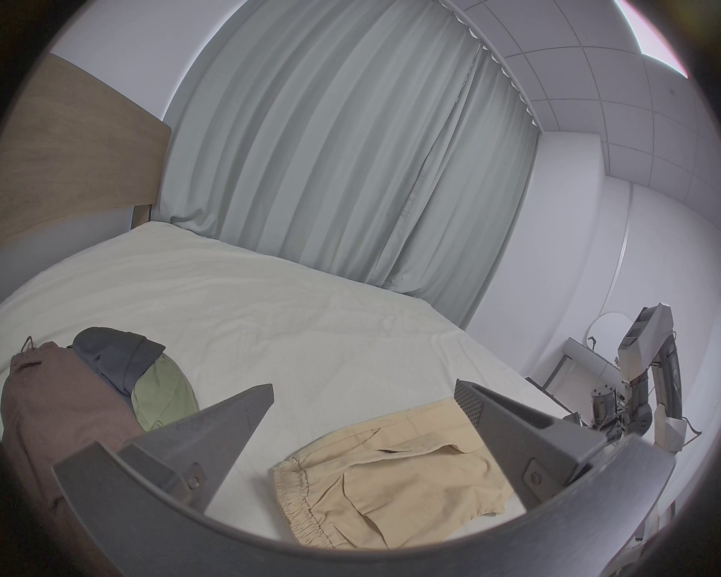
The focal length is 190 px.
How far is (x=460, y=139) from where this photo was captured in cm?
112.4

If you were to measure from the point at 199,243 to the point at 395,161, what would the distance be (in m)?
1.179

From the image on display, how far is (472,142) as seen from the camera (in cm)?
116.4

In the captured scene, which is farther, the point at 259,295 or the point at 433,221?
the point at 433,221

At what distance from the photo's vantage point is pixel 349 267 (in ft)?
4.287

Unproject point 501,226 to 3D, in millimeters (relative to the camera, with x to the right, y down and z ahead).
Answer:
(1428, -634, 1658)

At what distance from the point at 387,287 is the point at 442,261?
1.769ft

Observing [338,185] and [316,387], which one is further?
[338,185]

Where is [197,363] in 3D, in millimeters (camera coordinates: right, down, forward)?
(-272, 125, 254)

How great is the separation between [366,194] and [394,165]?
27.4cm

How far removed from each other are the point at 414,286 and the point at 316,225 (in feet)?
2.903

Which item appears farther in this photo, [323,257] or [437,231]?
[437,231]

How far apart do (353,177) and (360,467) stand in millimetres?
1226

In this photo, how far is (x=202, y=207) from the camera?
769mm

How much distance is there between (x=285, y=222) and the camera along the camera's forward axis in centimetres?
101.3

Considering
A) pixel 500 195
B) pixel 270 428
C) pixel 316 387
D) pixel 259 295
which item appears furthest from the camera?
pixel 500 195

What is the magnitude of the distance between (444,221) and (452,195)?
0.211 metres

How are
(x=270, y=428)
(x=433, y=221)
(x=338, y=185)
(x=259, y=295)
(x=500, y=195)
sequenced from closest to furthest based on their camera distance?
(x=270, y=428), (x=259, y=295), (x=338, y=185), (x=433, y=221), (x=500, y=195)

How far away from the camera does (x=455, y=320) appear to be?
6.398ft

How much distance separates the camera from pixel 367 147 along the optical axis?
99.0 cm

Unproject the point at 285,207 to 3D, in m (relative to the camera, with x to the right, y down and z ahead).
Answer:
(-0.405, -0.442, 0.968)

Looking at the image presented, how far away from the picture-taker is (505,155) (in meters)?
1.333

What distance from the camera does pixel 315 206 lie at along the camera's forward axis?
3.376 ft
